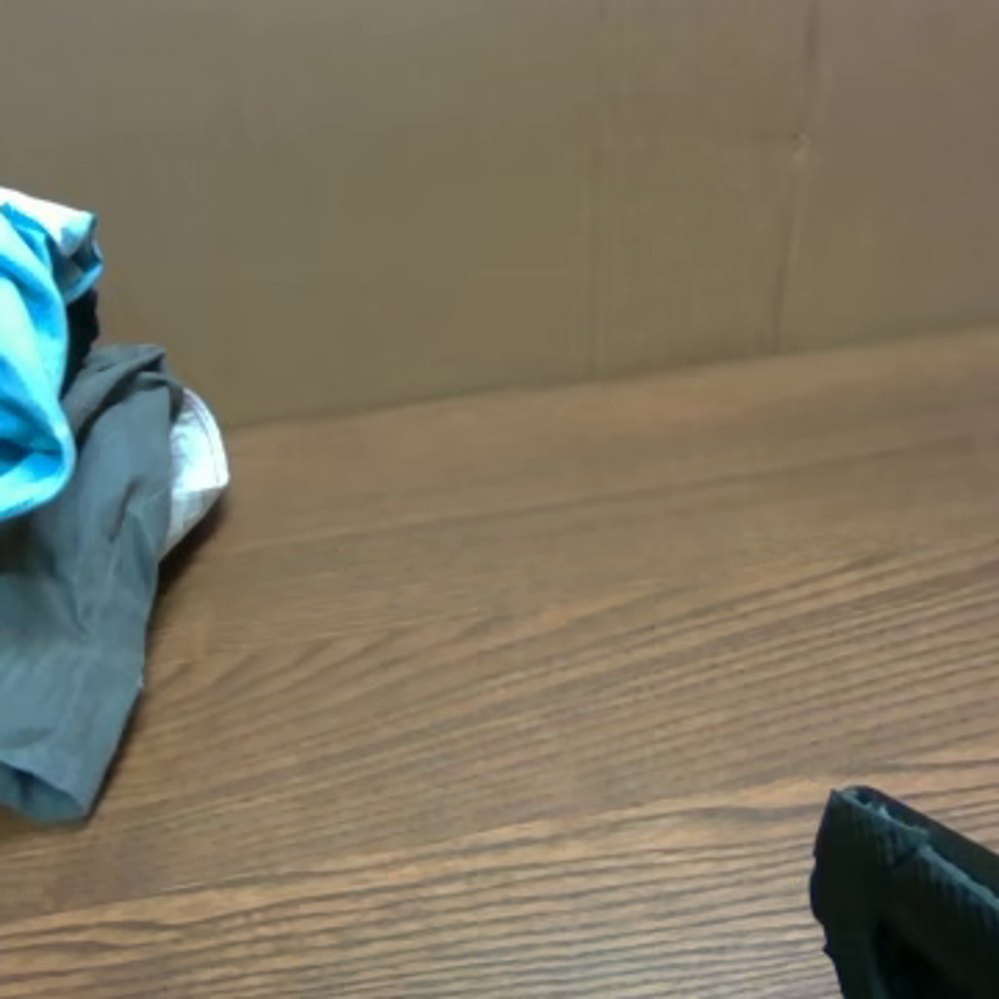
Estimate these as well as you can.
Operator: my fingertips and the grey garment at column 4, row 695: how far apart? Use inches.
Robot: Around 9.8 in to the grey garment at column 4, row 695.
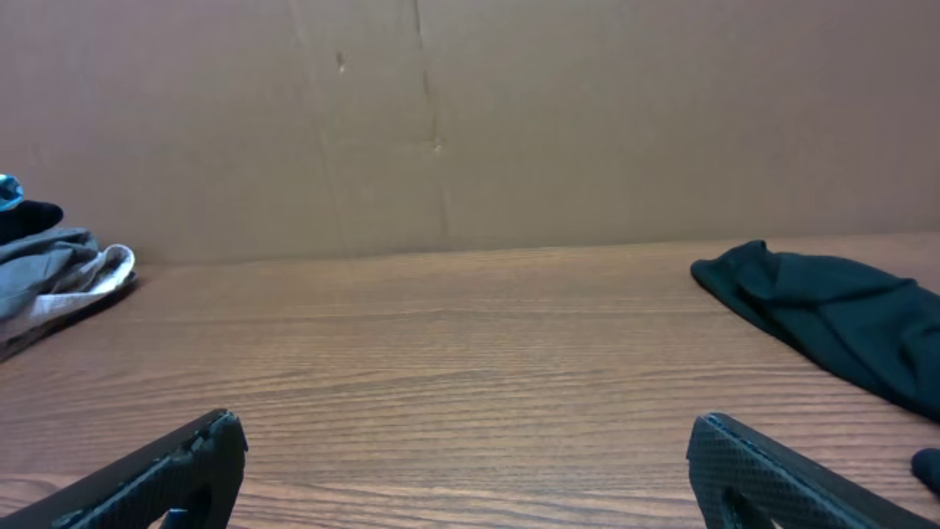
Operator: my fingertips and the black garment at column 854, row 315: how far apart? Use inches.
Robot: Around 16.1 in to the black garment at column 854, row 315.
